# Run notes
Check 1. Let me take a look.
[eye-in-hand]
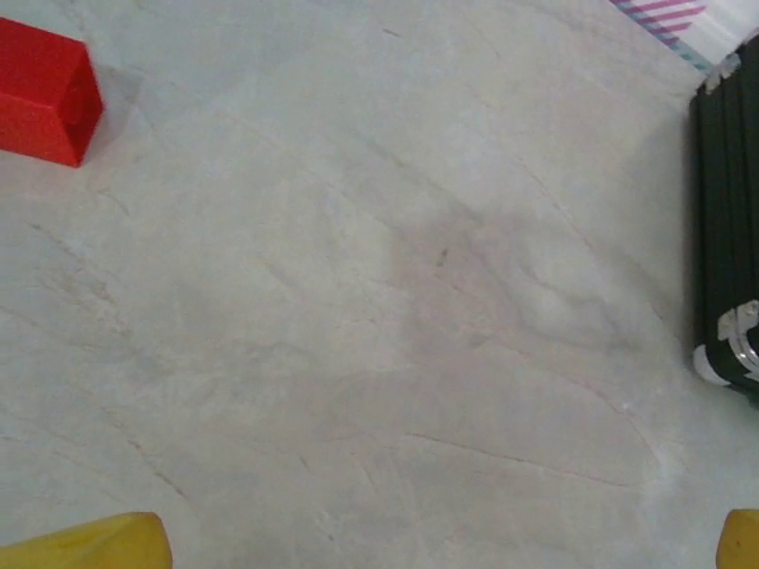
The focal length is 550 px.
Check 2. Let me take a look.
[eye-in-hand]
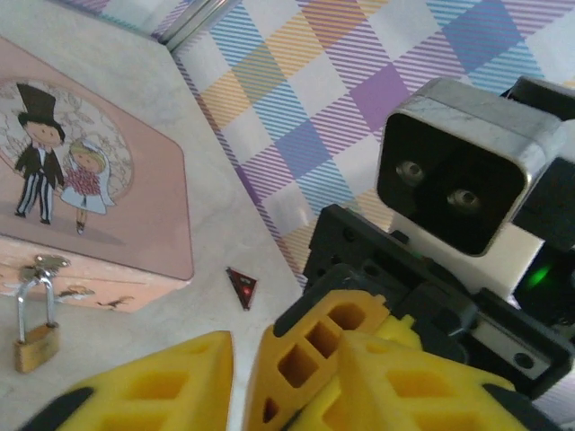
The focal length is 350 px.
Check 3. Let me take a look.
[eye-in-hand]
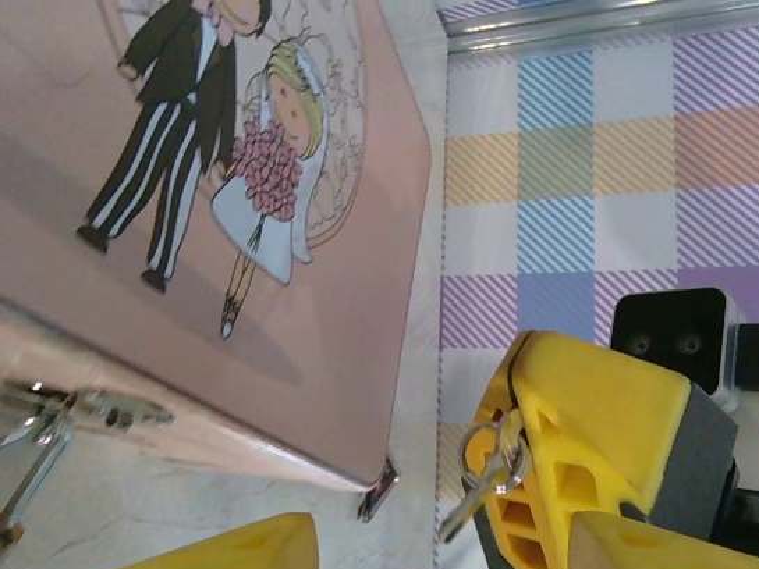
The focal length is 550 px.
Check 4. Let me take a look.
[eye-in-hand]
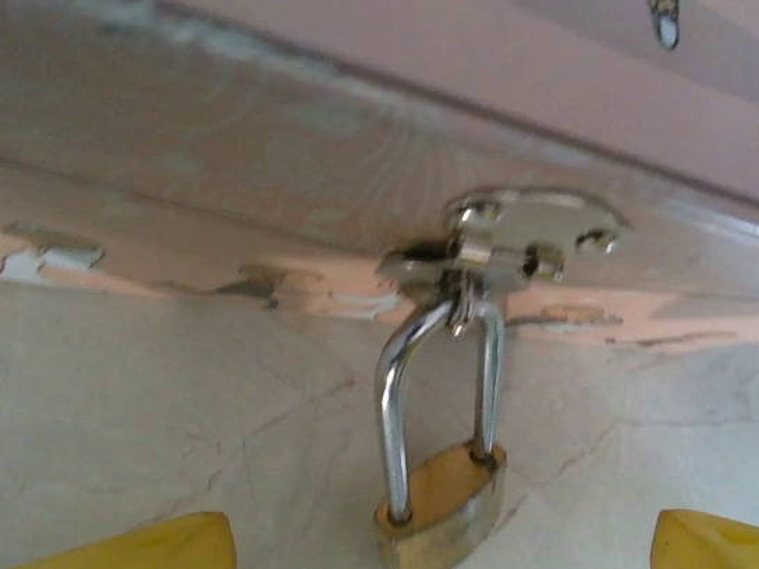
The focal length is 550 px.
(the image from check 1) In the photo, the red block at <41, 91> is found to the left of the gripper.
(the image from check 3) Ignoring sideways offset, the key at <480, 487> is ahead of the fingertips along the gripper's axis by 3 centimetres.
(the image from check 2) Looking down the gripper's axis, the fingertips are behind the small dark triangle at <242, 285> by 35 centimetres.
